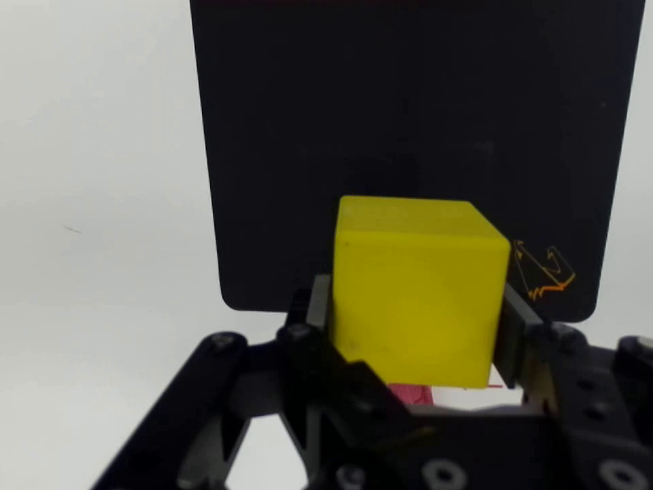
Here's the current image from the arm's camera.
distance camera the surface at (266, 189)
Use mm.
approximately 456 millimeters

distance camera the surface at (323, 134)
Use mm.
approximately 432 millimeters

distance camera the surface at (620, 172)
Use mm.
approximately 409 millimeters

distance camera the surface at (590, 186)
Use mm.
approximately 415 millimeters

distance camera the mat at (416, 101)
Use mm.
approximately 412 millimeters

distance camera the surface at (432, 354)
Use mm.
approximately 153 millimeters

